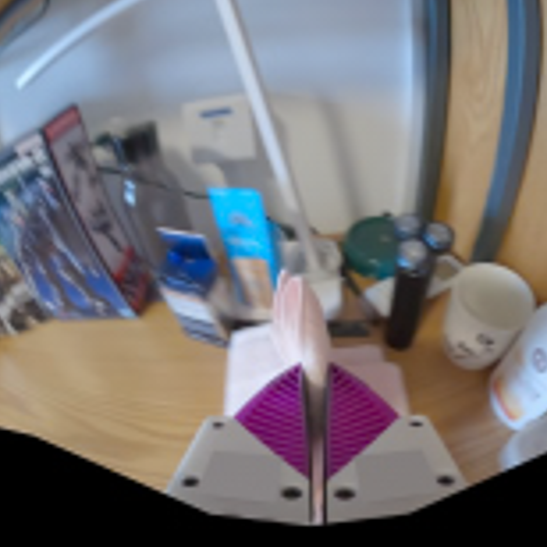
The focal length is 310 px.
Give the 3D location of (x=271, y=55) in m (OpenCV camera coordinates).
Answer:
(-0.011, -0.292, 0.344)

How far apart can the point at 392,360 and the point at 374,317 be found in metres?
0.07

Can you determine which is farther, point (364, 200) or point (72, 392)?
point (364, 200)

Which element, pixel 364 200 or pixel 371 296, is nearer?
pixel 371 296

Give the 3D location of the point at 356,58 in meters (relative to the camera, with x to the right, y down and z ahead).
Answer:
(0.109, -0.297, 0.345)

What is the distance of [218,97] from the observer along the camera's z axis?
0.35 metres

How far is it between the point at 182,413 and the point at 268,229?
0.750 ft

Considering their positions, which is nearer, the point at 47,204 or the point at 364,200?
the point at 47,204

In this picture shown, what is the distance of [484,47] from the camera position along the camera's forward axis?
217mm

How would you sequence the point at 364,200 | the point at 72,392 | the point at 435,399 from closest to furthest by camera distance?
the point at 435,399 < the point at 72,392 < the point at 364,200

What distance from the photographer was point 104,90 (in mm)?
357

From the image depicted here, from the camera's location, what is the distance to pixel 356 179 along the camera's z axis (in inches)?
18.75

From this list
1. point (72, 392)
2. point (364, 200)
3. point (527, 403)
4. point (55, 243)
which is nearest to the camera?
point (527, 403)

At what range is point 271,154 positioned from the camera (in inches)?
11.61

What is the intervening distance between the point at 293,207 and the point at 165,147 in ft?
0.79

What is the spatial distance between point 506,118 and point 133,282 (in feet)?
1.66

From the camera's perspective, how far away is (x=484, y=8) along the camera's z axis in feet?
0.59

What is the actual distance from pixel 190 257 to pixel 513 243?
0.37 m

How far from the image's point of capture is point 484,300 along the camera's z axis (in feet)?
0.95

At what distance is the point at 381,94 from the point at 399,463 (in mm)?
457

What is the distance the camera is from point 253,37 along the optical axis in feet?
1.07

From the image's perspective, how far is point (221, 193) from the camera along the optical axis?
28.7cm

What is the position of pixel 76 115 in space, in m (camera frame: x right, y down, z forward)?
(-0.246, -0.178, 0.278)
